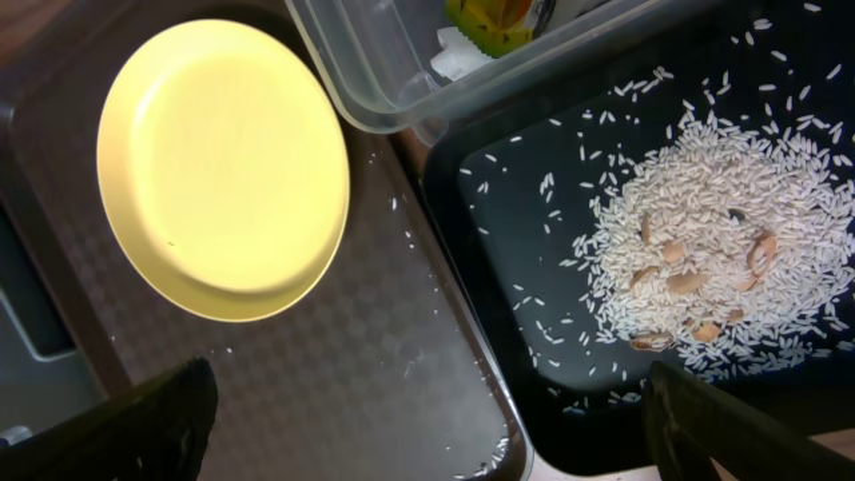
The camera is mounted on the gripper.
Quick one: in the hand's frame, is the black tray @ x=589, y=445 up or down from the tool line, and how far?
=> down 13.9 centimetres
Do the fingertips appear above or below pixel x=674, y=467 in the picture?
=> above
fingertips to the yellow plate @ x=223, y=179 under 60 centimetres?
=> yes
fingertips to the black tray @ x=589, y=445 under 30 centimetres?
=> yes
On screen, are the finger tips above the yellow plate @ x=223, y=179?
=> no
